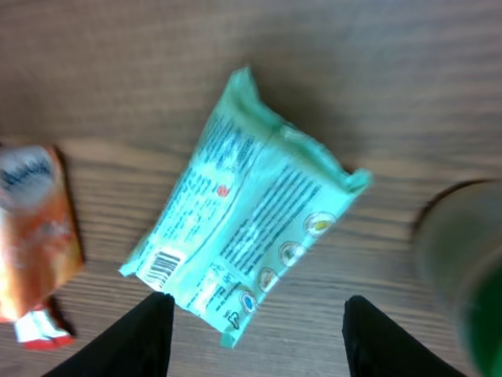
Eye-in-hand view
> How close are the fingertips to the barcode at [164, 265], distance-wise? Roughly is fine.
My estimate: 9 cm.
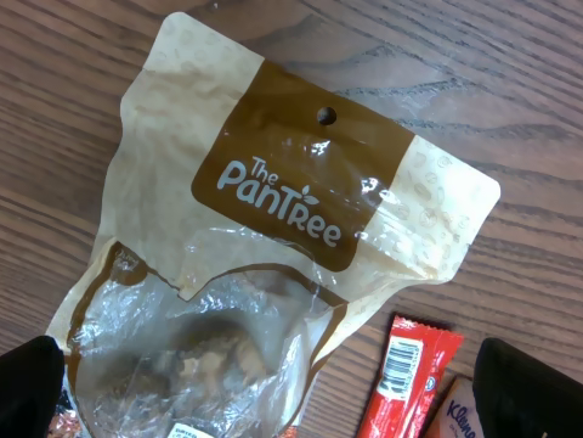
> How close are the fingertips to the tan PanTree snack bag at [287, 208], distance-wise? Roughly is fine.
My estimate: 7 cm.
